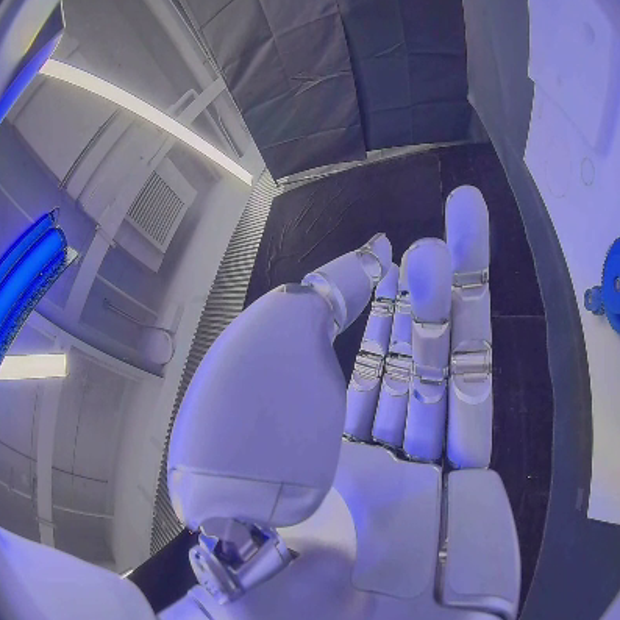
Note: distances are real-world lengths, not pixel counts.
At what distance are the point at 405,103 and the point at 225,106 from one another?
2.250 metres

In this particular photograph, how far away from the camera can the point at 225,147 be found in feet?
7.244

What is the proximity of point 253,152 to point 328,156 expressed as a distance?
1436mm

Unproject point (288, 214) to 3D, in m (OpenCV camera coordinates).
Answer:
(-0.150, -0.507, 1.361)

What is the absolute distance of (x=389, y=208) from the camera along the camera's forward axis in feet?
3.280

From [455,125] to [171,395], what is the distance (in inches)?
97.00

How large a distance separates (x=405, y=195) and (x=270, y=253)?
0.820 m

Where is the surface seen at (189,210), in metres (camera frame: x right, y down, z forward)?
(-1.196, -0.787, 1.843)

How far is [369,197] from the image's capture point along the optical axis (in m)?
1.092

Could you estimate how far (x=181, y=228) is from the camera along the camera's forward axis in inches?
70.63

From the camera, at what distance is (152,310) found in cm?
155.1

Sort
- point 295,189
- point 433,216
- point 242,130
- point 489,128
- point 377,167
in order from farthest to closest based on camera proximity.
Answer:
point 242,130
point 295,189
point 377,167
point 433,216
point 489,128

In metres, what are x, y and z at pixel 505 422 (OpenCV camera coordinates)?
(0.670, 0.312, 0.494)

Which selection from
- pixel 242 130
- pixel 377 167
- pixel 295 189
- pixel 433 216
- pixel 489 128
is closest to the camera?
pixel 489 128

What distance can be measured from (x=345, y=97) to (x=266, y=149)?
620 mm

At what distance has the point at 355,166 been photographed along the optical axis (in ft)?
4.148

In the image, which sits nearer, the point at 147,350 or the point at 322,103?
the point at 322,103

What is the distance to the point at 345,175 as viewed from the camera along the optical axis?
1.261 metres

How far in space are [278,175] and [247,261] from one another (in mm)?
590

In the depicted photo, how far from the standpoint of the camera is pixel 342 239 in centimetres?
105.6

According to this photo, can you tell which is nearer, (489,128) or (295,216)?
(489,128)

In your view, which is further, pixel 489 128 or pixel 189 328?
pixel 189 328

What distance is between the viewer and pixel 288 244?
1238 mm
